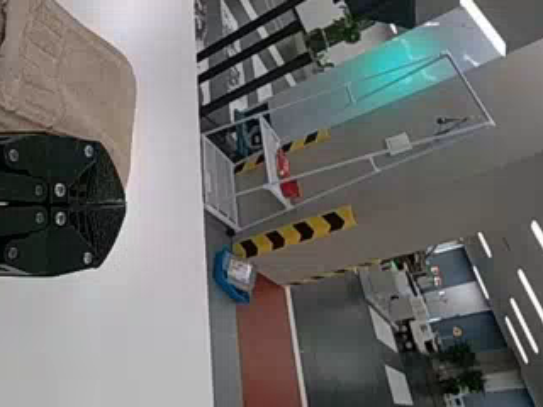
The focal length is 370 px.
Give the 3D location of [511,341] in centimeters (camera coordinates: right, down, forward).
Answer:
(663.4, 383.3, 1058.4)

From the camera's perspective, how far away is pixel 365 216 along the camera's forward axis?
2128mm

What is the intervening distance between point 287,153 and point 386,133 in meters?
0.650

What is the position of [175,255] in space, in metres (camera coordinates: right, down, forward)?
(-0.121, 0.065, 0.457)

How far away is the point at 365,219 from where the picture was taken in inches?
85.03

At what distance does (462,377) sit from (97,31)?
1373.6 cm

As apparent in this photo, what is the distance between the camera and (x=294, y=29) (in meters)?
2.322

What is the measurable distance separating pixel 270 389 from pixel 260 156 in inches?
60.44

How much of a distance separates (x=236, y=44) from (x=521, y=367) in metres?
11.686

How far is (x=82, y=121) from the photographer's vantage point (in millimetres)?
324

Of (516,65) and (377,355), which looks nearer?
(516,65)

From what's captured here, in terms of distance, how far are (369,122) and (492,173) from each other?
75.7cm

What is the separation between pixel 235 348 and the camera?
2058 millimetres

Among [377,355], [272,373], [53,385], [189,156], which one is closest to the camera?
[53,385]

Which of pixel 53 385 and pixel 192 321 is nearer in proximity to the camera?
pixel 53 385

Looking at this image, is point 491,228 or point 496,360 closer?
point 491,228

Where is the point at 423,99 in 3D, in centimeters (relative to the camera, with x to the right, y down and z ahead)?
(90.7, -62.7, 226.0)

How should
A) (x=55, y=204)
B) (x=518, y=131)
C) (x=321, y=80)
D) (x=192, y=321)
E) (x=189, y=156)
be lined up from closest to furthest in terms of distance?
(x=55, y=204) < (x=192, y=321) < (x=189, y=156) < (x=518, y=131) < (x=321, y=80)

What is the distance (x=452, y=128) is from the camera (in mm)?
2093

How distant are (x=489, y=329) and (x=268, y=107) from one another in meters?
11.947

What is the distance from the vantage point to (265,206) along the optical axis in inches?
95.36

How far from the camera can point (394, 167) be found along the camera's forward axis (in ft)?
7.013

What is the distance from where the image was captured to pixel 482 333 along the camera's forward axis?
460.31 inches
